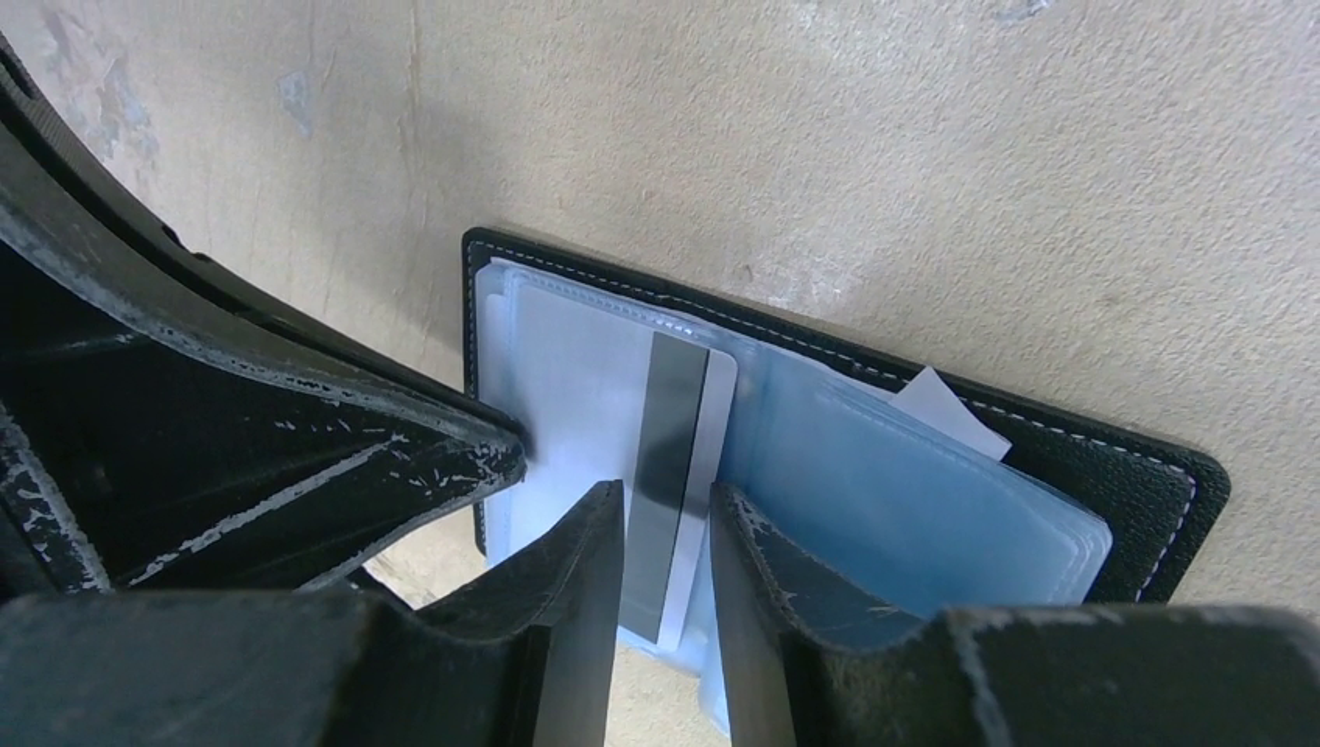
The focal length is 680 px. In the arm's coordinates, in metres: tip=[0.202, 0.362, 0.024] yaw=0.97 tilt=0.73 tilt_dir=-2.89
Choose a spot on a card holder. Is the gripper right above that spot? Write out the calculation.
Card holder: pixel (1152, 486)
Going straight down, the gripper lands at: (674, 494)
Gap right in the image ≈ 0.085 m
Gap up in the image ≈ 0.026 m
Image right, in the arm's axes = (cos(yaw), sin(yaw)) = (cos(0.97), sin(0.97)) = (0.565, 0.825)
Image up, in the arm's axes = (-sin(yaw), cos(yaw)) = (-0.825, 0.565)
Move = gap right × image right + gap up × image up = 0.085 × (0.565, 0.825) + 0.026 × (-0.825, 0.565) = (0.027, 0.085) m
Goal = tip + move = (0.202, 0.362) + (0.027, 0.085) = (0.229, 0.447) m
Length of the move = √(0.027² + 0.085²) = 0.089 m
Lined up (within 0.02 m)? 0.089 ≥ 0.02, so no
